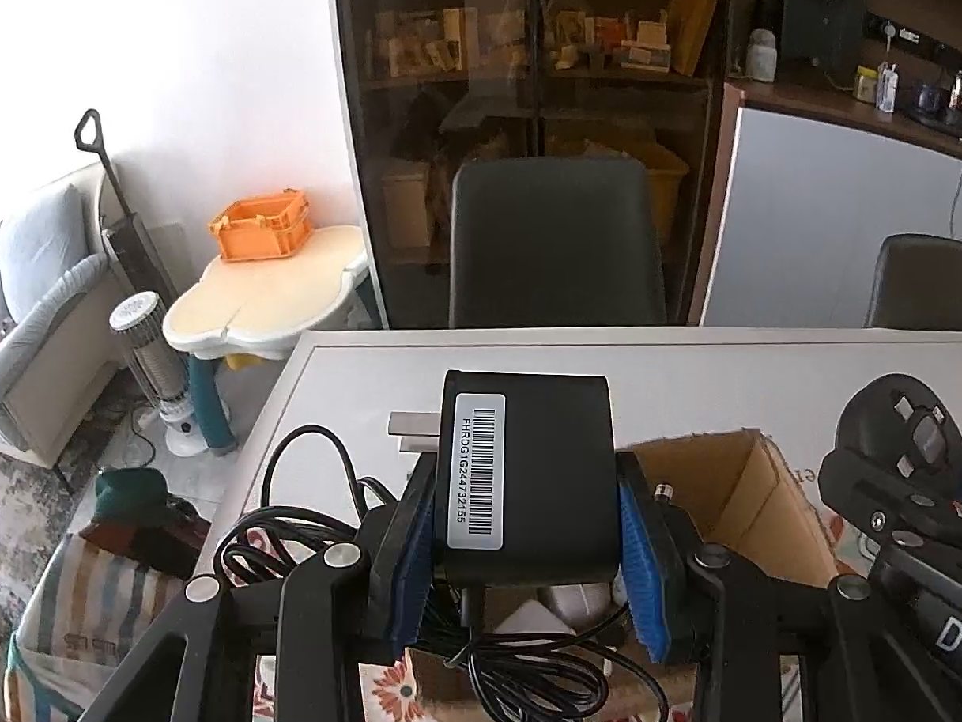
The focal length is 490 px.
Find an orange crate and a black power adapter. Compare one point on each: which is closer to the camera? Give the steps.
Orange crate: at (257, 226), depth ≈ 125.5 cm
Black power adapter: at (525, 476), depth ≈ 10.4 cm
Compare the depths: 10.4 < 125.5
Closer to the camera: black power adapter
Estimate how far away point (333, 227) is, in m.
1.48
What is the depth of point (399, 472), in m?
0.46
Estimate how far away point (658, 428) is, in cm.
50.2
